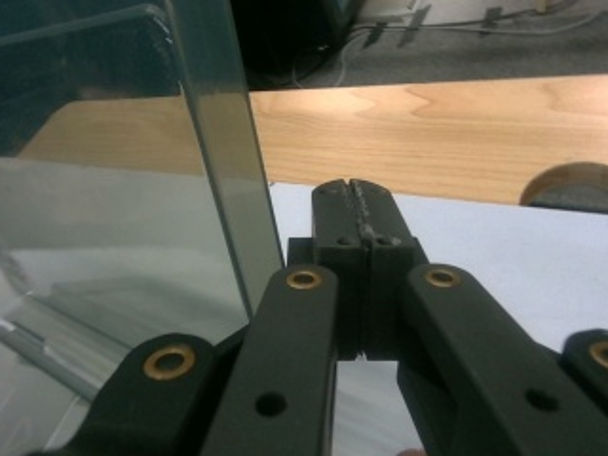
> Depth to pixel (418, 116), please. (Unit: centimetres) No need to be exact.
25 cm
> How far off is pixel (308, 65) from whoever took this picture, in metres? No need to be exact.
1.58 m
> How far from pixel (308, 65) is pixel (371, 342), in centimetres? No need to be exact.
163 cm
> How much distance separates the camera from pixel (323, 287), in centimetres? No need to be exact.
8 cm
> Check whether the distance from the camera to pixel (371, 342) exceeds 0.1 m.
Nope
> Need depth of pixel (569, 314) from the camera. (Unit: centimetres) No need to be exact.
14 cm
